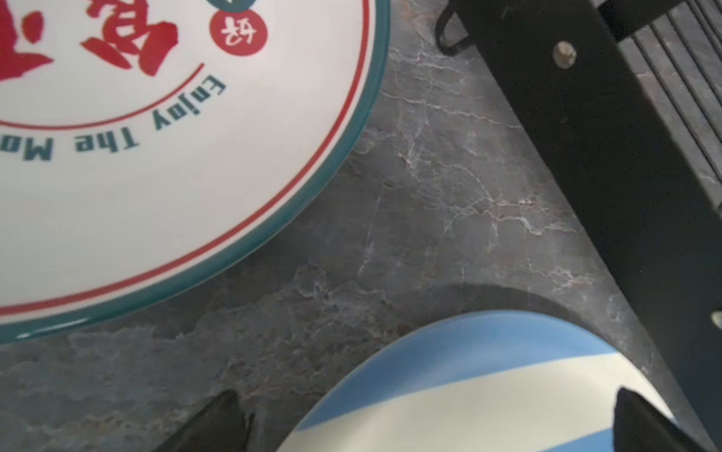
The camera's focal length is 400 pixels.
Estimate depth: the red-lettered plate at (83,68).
0.134 meters.
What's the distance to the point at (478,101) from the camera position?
0.169 meters.
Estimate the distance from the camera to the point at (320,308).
0.144 meters.
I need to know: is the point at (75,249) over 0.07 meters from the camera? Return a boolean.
True
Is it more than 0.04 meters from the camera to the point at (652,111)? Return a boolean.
True
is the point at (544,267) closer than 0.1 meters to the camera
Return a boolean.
False
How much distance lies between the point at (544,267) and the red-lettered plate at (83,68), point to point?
0.178 meters.
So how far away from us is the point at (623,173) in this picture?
0.117 meters.
